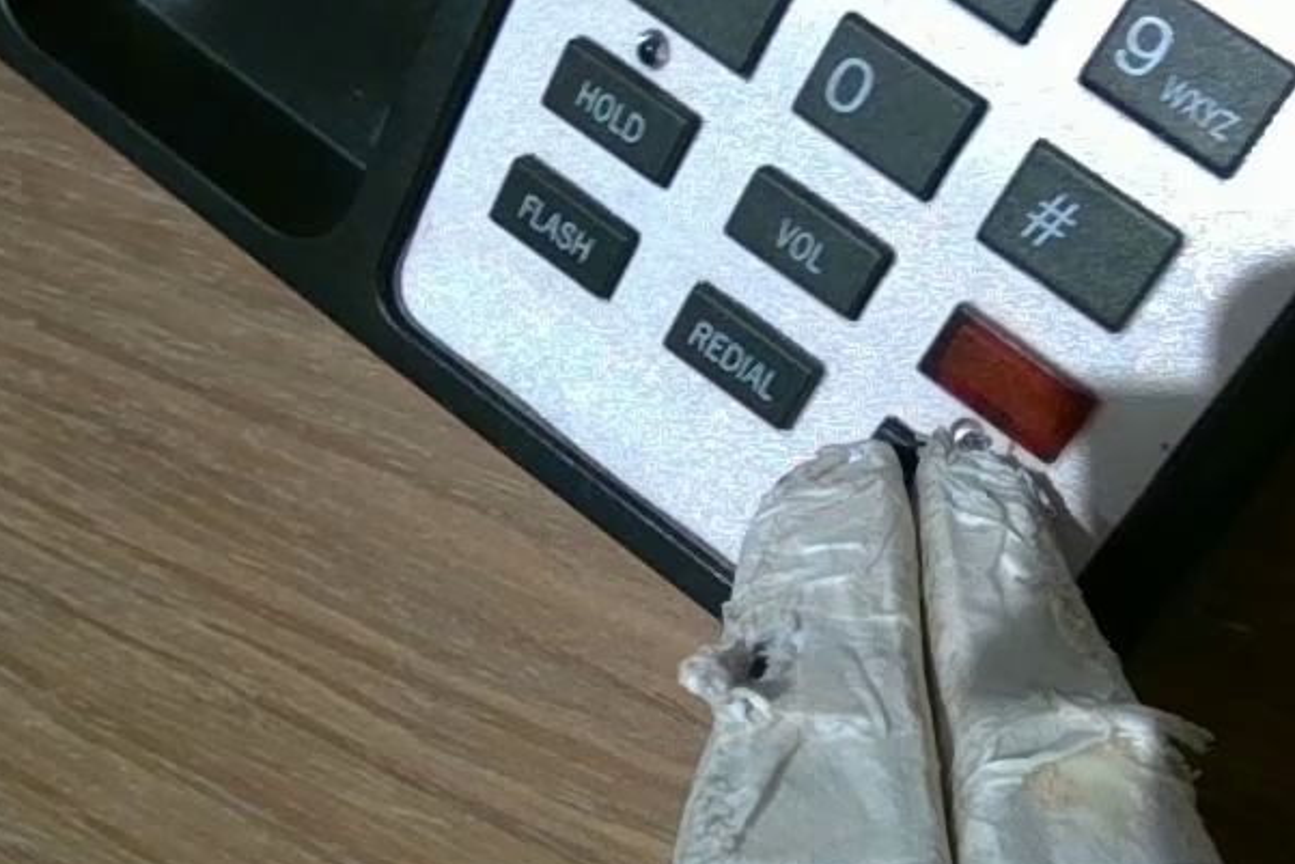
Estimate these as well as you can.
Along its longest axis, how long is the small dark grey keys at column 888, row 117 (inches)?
0.6in

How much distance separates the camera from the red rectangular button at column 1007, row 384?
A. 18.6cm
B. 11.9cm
B

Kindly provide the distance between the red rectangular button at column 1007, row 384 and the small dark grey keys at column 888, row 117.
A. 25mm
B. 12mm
A

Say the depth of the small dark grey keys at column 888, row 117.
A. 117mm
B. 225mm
A

